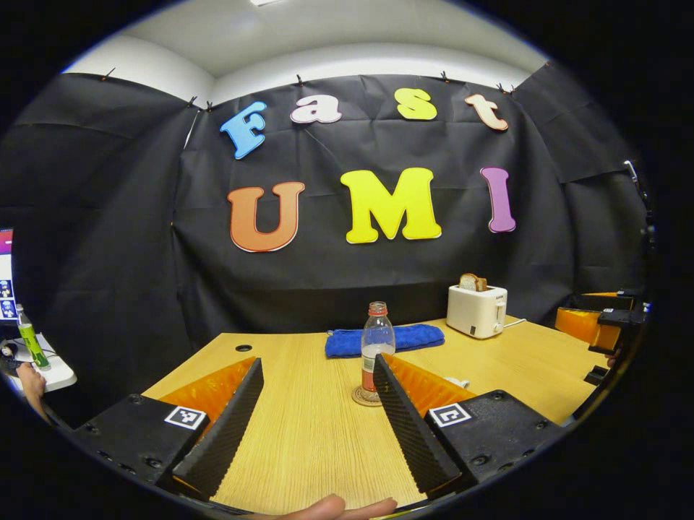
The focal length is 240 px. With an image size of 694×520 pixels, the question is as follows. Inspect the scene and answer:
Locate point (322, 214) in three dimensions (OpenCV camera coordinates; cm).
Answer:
(-8.1, -17.9, 77.5)

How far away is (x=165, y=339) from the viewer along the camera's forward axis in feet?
1.92

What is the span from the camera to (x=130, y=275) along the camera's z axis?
499 mm

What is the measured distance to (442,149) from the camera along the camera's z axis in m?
0.78

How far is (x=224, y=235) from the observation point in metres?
0.75

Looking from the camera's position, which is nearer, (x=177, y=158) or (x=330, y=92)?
(x=177, y=158)

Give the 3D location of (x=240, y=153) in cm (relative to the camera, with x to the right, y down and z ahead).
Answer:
(-43.2, -51.5, 79.8)

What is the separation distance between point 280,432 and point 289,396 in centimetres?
11.4

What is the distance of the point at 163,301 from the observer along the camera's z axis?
617 mm

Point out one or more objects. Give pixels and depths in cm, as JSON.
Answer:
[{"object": "white toaster", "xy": [476, 310], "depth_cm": 59.1}, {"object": "folded blue towel", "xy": [418, 337], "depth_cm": 59.1}, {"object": "round coaster", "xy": [364, 396], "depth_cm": 35.0}, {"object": "bench", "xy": [309, 434], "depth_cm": 25.1}]

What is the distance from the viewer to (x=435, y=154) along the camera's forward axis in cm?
78.1

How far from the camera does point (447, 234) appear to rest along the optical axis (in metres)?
0.77

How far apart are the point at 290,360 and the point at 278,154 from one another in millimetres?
826

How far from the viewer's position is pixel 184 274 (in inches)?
27.90

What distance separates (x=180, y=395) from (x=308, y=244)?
70.7cm

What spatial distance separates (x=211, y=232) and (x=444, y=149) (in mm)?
982
